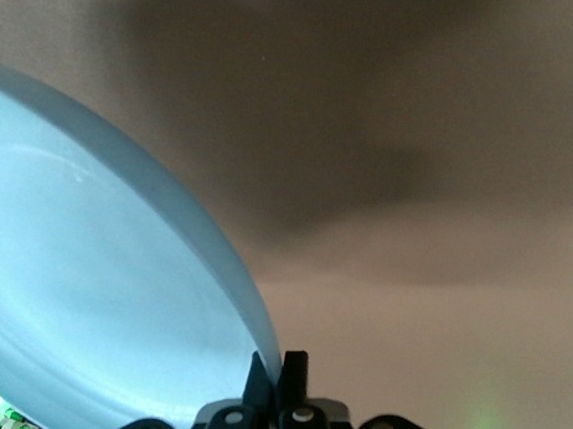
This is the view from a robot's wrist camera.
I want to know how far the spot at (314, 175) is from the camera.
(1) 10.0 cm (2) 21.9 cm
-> (2)
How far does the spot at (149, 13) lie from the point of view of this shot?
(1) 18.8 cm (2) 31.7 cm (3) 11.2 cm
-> (1)
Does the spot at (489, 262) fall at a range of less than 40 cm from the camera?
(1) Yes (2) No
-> (1)
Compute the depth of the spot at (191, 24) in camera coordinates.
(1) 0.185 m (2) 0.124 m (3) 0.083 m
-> (1)
